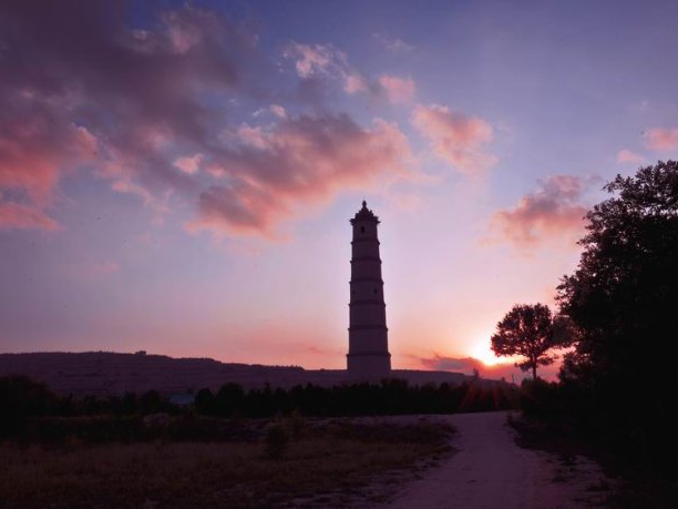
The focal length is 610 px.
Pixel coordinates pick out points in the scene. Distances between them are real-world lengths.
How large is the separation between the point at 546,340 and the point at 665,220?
163ft

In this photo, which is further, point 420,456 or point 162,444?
point 162,444

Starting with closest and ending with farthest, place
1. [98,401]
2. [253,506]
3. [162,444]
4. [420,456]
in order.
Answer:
1. [253,506]
2. [420,456]
3. [162,444]
4. [98,401]

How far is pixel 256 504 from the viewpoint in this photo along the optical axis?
44.5 feet

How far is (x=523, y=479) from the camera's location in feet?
55.3

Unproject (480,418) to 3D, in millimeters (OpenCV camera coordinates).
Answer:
(8566, 9951, 36953)

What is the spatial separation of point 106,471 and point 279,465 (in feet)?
17.9

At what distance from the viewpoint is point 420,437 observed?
30772 mm

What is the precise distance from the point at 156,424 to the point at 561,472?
24.7m

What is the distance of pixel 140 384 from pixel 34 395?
23245 mm

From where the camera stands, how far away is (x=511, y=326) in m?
59.7

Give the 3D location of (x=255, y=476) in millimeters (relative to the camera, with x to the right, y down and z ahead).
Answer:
(-2451, 6495, 17790)

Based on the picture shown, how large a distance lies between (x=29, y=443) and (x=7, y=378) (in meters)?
9.64

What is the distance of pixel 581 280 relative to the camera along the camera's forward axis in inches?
567

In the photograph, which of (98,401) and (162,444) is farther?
(98,401)

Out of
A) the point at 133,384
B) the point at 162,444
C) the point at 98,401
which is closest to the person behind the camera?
the point at 162,444

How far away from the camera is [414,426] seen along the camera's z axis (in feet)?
110

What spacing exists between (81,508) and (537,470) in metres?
12.9

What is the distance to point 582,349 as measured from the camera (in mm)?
15902

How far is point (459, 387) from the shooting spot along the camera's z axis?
4975cm

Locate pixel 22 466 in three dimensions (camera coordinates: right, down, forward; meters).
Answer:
(-10.49, 7.02, 20.06)

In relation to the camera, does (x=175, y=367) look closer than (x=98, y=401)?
No

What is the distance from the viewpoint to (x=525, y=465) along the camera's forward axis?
20103 mm
